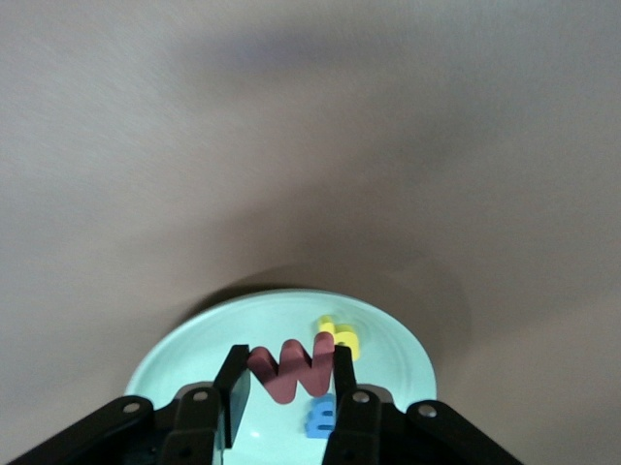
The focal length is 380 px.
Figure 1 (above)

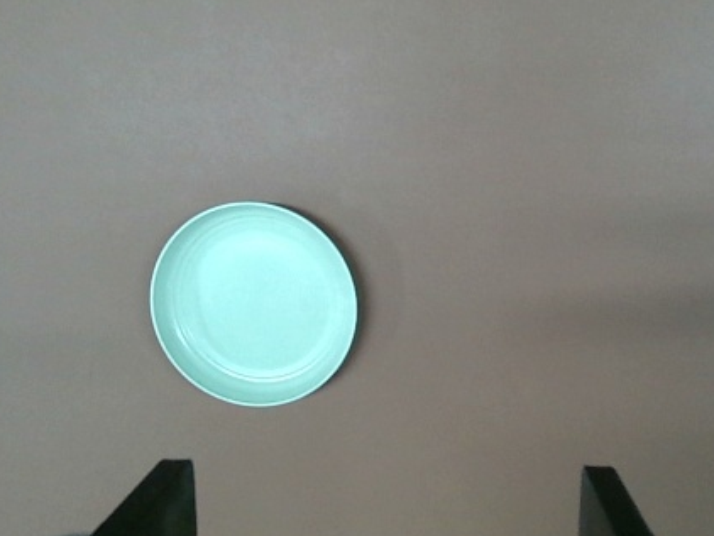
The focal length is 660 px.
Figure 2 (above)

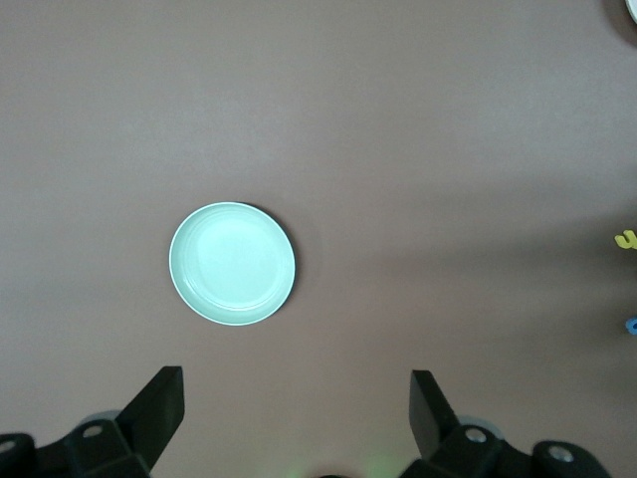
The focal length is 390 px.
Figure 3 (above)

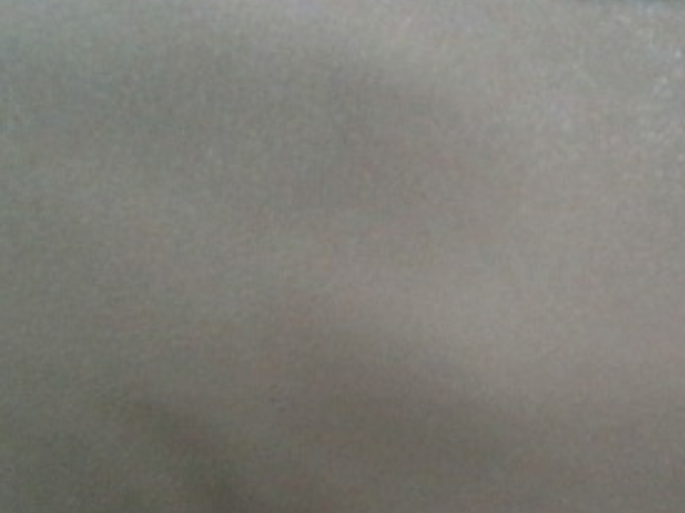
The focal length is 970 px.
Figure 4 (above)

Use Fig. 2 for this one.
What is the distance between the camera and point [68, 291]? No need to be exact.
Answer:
Somewhere near 689 millimeters.
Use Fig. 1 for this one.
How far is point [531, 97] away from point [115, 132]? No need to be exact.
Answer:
It's about 223 millimeters.
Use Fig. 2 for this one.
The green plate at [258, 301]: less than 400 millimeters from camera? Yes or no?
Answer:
no
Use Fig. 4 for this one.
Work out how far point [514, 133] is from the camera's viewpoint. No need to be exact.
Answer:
That's 138 millimeters.
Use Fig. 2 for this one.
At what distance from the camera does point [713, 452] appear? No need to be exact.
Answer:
Estimated at 620 millimeters.
